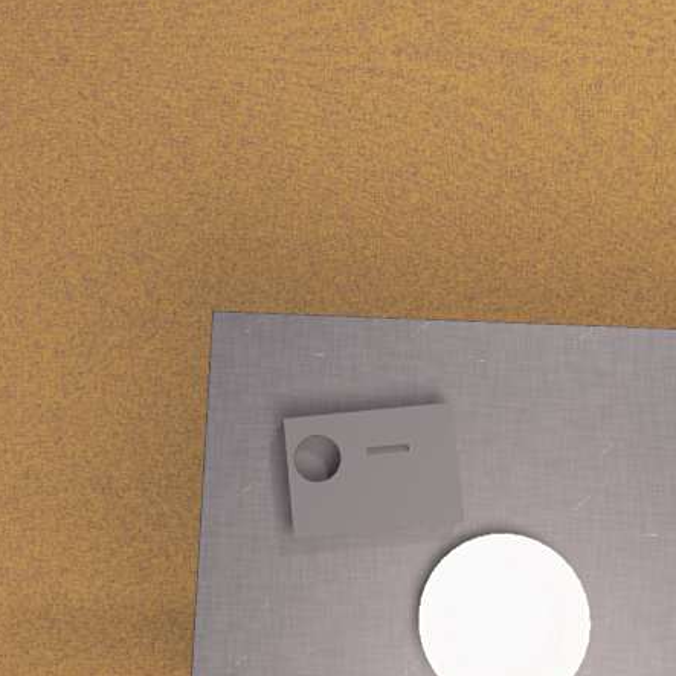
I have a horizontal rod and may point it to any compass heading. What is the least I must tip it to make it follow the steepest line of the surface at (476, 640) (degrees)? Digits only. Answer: 0
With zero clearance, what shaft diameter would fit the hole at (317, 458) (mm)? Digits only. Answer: 52
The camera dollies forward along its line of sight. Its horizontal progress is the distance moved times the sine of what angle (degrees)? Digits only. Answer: 10
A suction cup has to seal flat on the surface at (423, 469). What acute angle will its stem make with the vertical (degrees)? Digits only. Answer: 0
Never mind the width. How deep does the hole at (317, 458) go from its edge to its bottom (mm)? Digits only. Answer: 25
